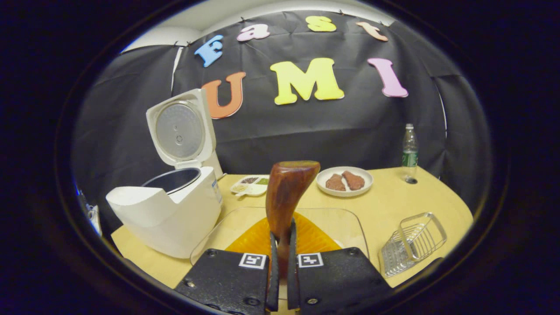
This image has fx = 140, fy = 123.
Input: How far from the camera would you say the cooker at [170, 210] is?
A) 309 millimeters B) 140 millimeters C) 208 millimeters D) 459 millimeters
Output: B
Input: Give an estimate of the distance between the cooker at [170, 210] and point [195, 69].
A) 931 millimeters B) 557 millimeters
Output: A
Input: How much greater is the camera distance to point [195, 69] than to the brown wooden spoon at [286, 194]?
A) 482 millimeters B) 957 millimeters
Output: A
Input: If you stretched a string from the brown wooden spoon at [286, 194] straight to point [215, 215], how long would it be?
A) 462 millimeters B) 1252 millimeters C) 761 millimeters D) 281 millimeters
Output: D
